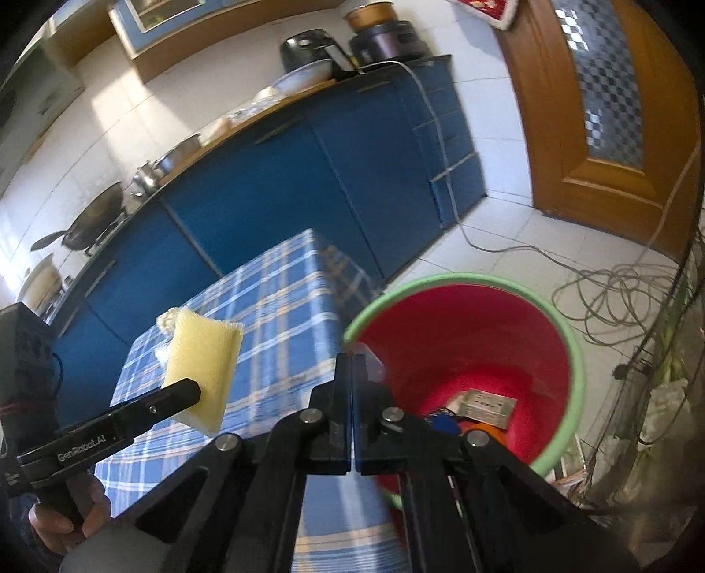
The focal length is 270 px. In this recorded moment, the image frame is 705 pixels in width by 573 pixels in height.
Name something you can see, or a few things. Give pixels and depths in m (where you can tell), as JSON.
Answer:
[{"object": "wooden door", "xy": [617, 132]}, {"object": "grey carton", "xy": [483, 406], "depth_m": 0.337}]

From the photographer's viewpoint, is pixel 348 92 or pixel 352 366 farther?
pixel 348 92

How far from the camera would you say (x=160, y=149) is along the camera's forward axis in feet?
2.70

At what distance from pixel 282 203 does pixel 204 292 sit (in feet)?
1.19

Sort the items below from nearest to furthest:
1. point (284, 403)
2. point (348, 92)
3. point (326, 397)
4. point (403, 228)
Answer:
point (326, 397) < point (284, 403) < point (348, 92) < point (403, 228)

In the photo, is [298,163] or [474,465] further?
[298,163]

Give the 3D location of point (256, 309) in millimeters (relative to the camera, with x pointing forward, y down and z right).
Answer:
(365, 25, -131)

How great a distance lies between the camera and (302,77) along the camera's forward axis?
611 millimetres

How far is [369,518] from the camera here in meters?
0.13

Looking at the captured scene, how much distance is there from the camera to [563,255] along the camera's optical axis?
0.80m

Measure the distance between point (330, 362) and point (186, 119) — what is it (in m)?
1.21

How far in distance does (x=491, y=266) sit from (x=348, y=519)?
1009 mm

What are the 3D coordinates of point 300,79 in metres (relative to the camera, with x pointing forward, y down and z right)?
(0.616, -0.634, -0.148)

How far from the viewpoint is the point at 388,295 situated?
11.85 inches

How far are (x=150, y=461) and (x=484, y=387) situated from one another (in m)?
0.51

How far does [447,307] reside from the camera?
30.7 centimetres

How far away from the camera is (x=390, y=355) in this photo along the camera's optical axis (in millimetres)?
332

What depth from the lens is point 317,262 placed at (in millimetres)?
384
